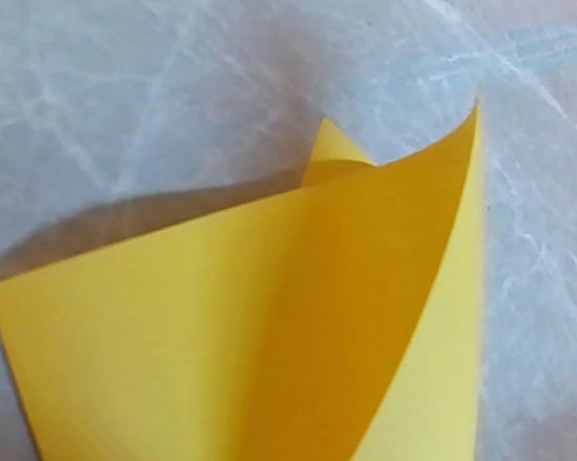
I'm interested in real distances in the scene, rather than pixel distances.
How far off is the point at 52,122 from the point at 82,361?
0.032 m

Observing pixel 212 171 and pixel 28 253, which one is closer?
pixel 28 253

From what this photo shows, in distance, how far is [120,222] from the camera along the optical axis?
9.3 centimetres

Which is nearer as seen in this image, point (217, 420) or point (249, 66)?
point (217, 420)

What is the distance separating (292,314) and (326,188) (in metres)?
0.021

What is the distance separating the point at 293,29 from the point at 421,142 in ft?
0.135

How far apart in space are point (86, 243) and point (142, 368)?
0.018 meters

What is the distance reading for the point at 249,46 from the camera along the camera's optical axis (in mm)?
117

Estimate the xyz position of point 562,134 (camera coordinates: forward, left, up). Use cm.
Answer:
(21.9, -9.1, 3.5)

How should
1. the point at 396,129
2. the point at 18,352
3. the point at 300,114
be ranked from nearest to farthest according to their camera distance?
the point at 18,352, the point at 300,114, the point at 396,129

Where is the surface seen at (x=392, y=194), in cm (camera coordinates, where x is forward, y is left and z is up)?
(10.4, -1.5, 0.6)

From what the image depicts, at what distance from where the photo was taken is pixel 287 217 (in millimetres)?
100

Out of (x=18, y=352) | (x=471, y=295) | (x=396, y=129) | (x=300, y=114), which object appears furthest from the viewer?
(x=396, y=129)

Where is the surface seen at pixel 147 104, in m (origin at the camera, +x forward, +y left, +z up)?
(0.099, 0.020, 0.019)

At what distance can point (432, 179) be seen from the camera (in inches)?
4.09

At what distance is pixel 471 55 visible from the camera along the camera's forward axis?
17.7 cm

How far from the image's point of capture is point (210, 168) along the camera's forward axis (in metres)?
0.106

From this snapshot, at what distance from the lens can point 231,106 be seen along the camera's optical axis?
11.1cm

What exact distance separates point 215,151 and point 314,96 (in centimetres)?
2.8

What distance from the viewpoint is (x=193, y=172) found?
10.4 cm

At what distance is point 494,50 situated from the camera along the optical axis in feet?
0.620

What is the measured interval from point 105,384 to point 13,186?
27 mm

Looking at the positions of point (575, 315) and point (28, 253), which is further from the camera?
point (575, 315)
